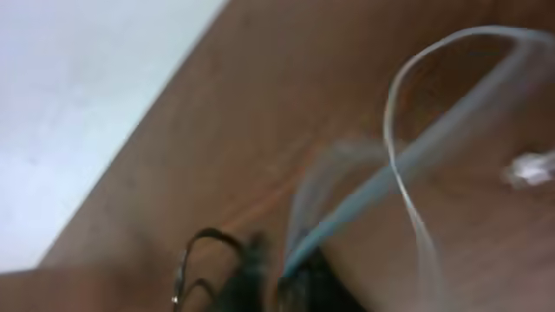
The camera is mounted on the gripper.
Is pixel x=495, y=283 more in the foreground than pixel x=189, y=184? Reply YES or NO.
YES
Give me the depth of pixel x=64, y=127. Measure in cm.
55.5
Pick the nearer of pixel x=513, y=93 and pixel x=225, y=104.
pixel x=513, y=93
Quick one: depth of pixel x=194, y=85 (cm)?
48.7
